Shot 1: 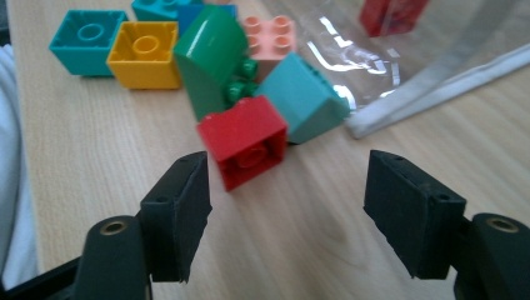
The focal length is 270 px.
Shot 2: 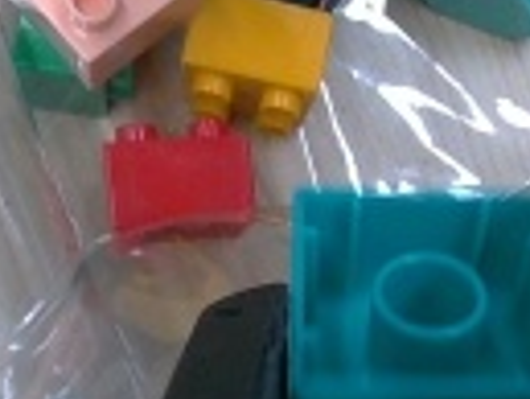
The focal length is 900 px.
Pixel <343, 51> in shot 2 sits 24.1 cm from the camera.
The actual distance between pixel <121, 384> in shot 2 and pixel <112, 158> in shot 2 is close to 5.8 cm.
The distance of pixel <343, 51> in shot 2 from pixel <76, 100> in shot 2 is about 7.1 cm.
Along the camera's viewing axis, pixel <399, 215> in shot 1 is 7.7 cm out.
